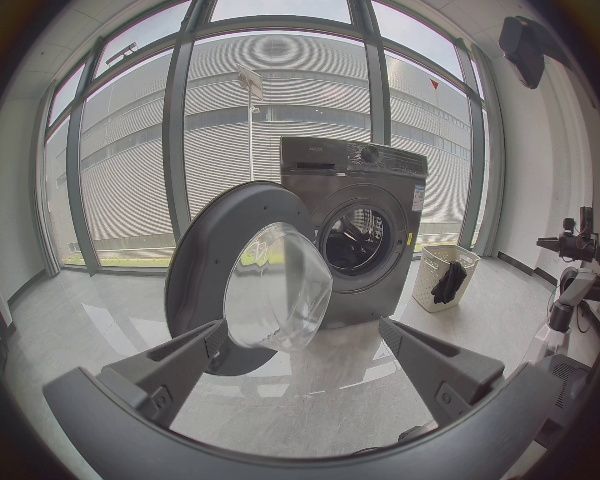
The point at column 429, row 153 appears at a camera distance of 109.8 centimeters.
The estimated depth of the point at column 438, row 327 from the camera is 66.1 centimeters.
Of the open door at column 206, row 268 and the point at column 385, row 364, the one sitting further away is the point at column 385, row 364.
